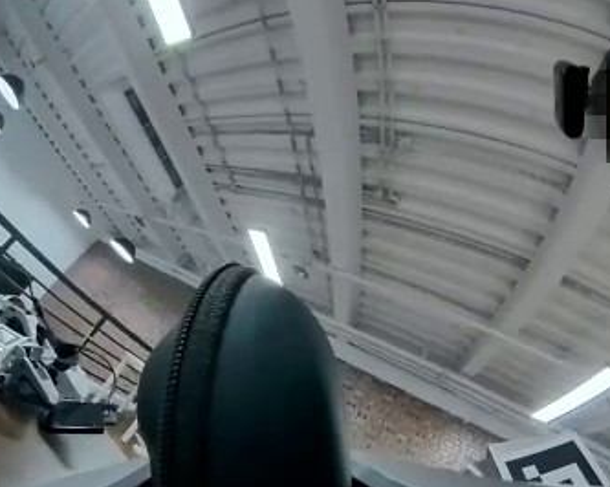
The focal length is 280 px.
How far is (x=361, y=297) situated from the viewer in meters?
3.455

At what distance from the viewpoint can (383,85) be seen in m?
1.753

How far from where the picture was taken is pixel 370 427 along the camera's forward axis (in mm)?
2871

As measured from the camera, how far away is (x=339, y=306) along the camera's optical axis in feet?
10.634

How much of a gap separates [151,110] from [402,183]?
241.2cm

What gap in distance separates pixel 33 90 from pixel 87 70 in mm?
2023

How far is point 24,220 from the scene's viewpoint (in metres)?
3.768

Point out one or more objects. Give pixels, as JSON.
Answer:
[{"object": "zip", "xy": [162, 436]}]

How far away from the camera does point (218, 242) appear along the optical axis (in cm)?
382.2

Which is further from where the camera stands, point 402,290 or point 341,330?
point 341,330

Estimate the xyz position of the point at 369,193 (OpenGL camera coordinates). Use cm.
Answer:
(54.0, 42.9, -241.2)

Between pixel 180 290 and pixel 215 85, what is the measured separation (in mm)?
3560

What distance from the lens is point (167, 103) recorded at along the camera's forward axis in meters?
2.575

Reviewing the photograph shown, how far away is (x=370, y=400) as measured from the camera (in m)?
3.130

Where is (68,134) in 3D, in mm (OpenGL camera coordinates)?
(-4117, 2265, -3951)

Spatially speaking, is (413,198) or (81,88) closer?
(413,198)

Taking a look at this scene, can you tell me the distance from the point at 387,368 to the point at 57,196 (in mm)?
6596

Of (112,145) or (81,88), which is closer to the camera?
(81,88)
